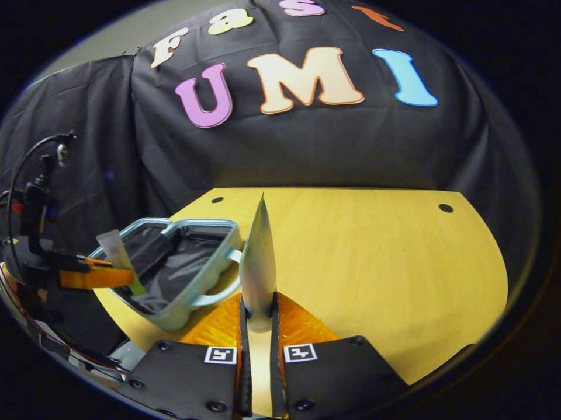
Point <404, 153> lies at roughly 21.6 inches from the camera.
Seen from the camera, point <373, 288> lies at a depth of 11.6 inches.
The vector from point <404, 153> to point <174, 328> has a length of 34.1 inches.
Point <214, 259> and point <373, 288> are 12.5 inches apart.
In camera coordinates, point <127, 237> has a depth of 21.0 inches.
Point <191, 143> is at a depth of 29.9 inches.
